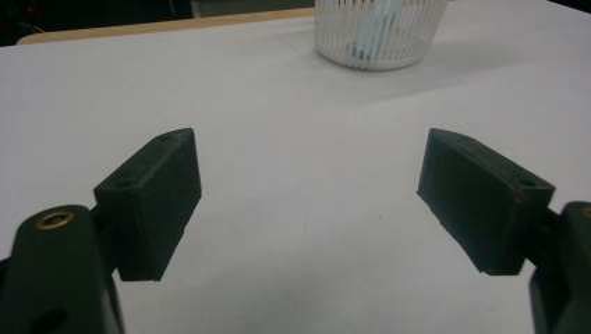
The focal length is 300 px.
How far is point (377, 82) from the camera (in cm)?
28.2
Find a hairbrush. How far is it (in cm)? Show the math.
Pixel: (382, 17)
Opposite edges: (361, 19), (385, 32)
Span in the image = √((385 - 361)² + (32 - 19)²) = 27 px
Real span ≈ 2.5 cm
Distance from the camera = focal length · real span / span in the image = 300 · 2.5 / 27 = 27.8 cm
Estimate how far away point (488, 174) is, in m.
0.078
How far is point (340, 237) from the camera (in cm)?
15.6
